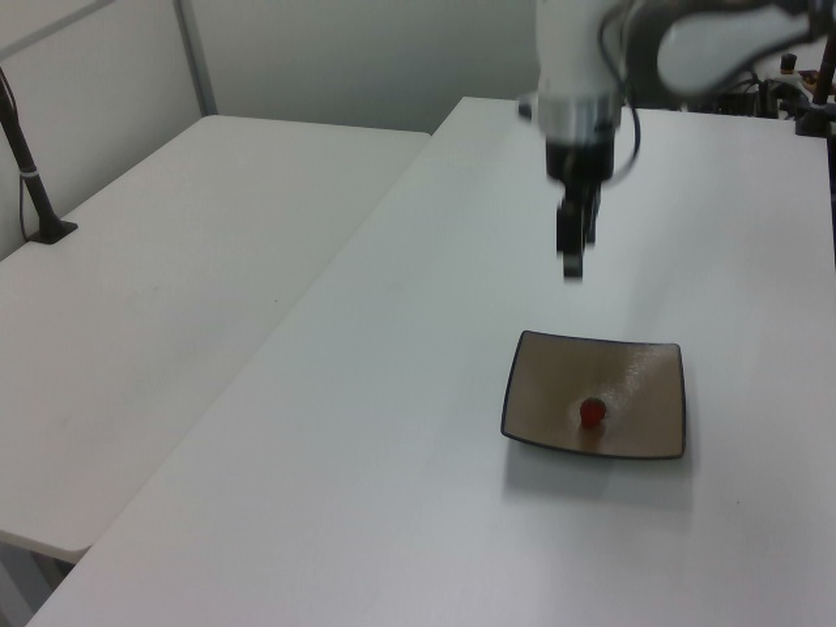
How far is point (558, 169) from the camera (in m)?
0.876
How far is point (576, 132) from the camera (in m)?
0.836
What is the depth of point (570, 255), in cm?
88.3
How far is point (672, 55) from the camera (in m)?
0.703
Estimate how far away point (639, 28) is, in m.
0.719
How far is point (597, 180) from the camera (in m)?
0.873
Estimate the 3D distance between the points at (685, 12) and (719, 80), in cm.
7.0
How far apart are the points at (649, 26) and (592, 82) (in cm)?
10.5
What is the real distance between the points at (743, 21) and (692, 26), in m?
0.046
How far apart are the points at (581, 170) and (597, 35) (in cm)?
14.3
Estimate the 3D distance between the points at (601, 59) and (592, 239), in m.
0.256
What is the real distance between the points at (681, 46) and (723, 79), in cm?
5.5
